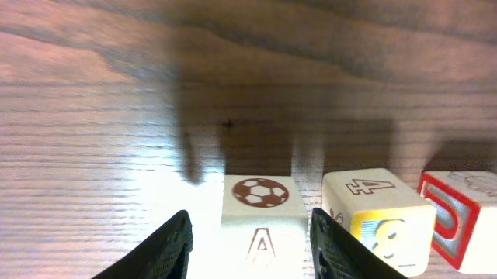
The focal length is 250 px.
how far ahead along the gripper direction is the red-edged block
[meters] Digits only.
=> 0.006
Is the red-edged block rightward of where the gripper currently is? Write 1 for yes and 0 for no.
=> 1
